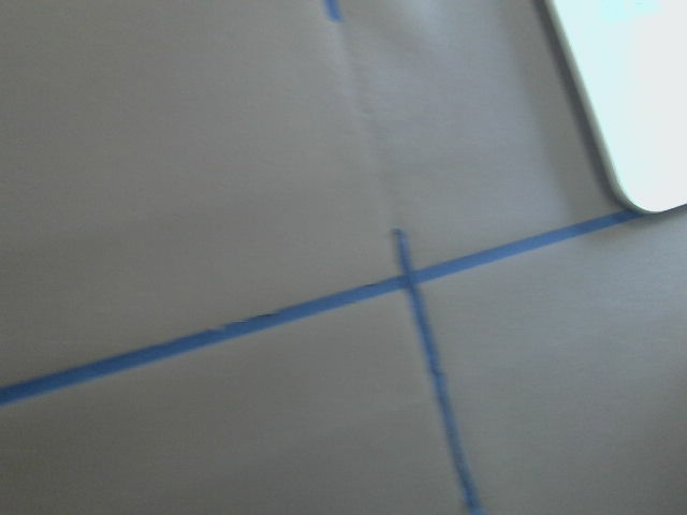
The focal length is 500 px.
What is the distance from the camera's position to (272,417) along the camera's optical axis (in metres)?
0.319

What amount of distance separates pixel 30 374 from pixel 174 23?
0.831ft

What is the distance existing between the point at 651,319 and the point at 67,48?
477mm

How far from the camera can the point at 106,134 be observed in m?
0.330

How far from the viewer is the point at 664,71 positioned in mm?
453

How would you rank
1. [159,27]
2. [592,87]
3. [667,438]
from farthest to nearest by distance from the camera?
[592,87], [667,438], [159,27]

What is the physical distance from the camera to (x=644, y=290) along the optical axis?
15.89 inches

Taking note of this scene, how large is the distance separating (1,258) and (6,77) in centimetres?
12.0

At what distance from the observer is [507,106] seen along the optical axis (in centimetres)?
40.6

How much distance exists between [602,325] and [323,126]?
26.4cm

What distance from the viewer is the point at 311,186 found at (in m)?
0.355

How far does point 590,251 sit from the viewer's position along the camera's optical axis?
0.399 m

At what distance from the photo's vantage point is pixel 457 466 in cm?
34.1

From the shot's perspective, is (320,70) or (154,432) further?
(320,70)

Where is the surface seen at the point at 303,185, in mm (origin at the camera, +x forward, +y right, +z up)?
(354, -29, 53)

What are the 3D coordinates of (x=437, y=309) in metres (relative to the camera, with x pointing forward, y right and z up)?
(0.359, 0.067, -0.035)

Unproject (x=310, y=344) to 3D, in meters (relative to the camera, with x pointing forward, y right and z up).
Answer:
(0.334, -0.022, -0.056)

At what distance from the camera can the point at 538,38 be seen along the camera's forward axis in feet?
1.399

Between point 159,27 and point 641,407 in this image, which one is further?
point 641,407

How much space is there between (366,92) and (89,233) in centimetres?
21.9

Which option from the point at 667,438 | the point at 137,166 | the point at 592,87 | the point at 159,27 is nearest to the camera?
the point at 137,166

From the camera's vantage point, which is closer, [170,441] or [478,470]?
[170,441]

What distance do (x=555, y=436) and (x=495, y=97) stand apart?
10.46 inches
